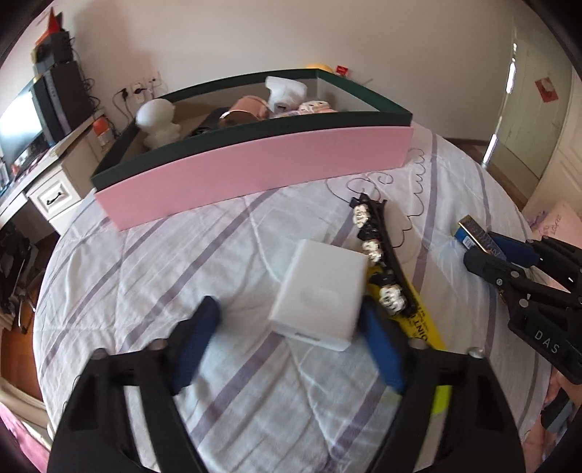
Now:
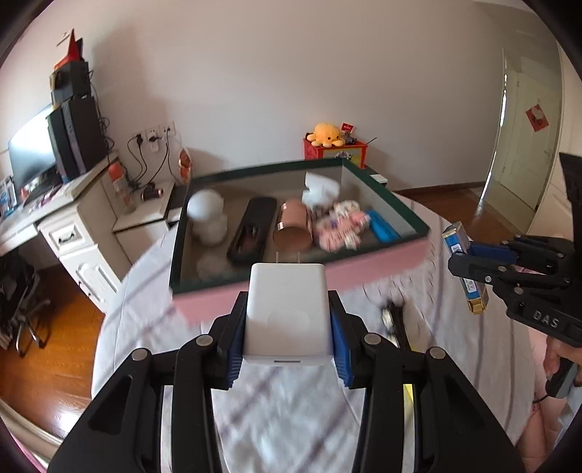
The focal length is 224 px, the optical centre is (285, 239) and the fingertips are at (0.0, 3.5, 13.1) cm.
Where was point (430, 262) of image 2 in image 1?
[418, 165]
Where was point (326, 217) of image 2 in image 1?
[285, 113]
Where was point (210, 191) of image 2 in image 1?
[160, 99]
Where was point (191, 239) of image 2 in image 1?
[141, 149]
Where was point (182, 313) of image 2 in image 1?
[106, 213]
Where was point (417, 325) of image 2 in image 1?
[401, 227]
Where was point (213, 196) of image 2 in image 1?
[162, 102]
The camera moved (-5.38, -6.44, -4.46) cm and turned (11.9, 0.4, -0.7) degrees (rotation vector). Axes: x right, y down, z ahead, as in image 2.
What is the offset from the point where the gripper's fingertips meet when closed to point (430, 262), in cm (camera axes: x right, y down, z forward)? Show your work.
In image 1: (418, 165)
Lens distortion: too large to triangulate
Depth by eye ≈ 25.2 cm
Right of the camera ≈ 19.2 cm
Down from the camera ≈ 3.1 cm
Offset = (right, down, depth) - fingertips = (19.2, 3.1, 25.2) - (0.0, 3.5, 13.1) = (19.2, -0.4, 12.1) cm
Between the fingers? no
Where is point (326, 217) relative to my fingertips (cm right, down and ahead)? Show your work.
In image 1: (285, 113)
Lens distortion: too large to triangulate
Depth by eye ≈ 29.0 cm
Right of the camera = (x - centre x) · depth / focal length = (326 - 285) · 29.0 / 224 = 5.3 cm
Down from the camera = (y - centre y) · depth / focal length = (217 - 239) · 29.0 / 224 = -2.8 cm
Offset = (right, down, depth) - fingertips = (5.3, -2.8, 29.0) - (0.0, 3.5, 13.1) = (5.3, -6.3, 15.9) cm
Between the fingers? no
